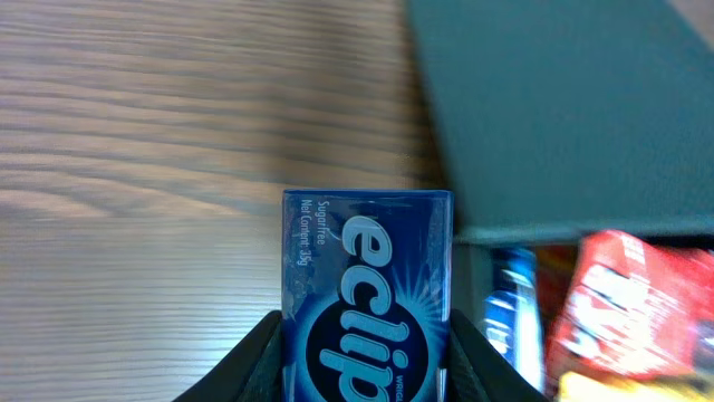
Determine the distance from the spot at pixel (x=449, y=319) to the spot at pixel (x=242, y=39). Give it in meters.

Just about 0.210 m.

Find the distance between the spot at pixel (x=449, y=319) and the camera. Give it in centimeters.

Somewhere near 7.7 cm.

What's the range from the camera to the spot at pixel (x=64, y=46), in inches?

Roughly 8.1 in from the viewpoint.

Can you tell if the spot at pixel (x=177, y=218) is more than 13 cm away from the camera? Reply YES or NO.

YES

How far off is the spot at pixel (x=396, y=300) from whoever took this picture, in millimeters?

76 mm.

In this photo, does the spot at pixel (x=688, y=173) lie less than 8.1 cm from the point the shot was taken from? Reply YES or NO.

NO

